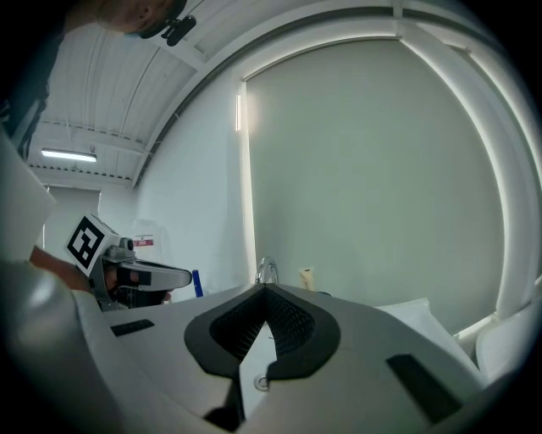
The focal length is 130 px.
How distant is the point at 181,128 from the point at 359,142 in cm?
170.8

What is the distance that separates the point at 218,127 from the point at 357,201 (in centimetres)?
93.0

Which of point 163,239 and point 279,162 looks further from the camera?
point 163,239

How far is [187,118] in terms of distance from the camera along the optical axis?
1.073 m

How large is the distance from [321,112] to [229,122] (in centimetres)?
55.1

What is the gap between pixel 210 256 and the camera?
0.638 metres

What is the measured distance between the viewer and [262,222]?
654 millimetres

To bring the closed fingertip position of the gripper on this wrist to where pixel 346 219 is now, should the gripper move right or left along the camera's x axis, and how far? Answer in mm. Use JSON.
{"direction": "right", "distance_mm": 309}

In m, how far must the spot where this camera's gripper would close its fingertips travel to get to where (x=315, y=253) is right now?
0.465

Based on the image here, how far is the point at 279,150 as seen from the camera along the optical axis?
2.082 feet

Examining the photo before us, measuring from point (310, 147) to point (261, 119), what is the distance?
17.03 inches

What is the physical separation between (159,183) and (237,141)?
1.290 m

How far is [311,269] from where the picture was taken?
51.9cm

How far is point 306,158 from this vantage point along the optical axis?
0.561 metres

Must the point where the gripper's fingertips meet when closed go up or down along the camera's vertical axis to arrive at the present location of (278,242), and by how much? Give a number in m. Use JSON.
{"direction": "down", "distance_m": 0.059}

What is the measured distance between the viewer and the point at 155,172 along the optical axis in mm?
1441

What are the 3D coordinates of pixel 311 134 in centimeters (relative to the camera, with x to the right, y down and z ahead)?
(20.1, -42.0, 55.5)

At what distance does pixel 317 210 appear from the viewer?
52.7 cm

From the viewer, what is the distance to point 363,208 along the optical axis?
0.437m

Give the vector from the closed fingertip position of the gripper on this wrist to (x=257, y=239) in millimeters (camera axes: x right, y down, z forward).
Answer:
(-66, 57, 558)

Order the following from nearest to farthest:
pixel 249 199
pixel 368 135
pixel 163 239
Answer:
pixel 368 135 → pixel 249 199 → pixel 163 239

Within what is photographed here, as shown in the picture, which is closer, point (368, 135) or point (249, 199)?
point (368, 135)

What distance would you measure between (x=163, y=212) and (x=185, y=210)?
1.852ft

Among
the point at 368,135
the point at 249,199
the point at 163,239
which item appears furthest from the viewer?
the point at 163,239

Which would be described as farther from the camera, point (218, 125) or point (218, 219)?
point (218, 125)

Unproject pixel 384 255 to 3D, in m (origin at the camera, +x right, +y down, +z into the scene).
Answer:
(0.436, 0.141, 0.384)

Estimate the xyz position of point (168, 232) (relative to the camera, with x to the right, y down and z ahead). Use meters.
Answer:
(-0.907, 0.125, 0.960)
